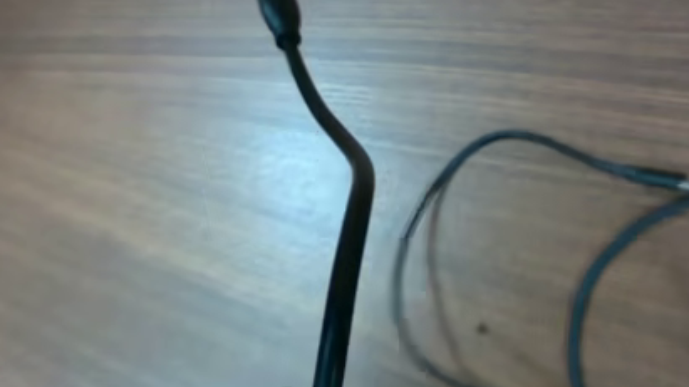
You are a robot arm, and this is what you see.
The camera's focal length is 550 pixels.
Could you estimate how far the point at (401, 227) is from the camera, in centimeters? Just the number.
27.3

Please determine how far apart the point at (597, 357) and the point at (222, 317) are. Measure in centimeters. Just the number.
19.3

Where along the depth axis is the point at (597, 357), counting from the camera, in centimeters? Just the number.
22.5

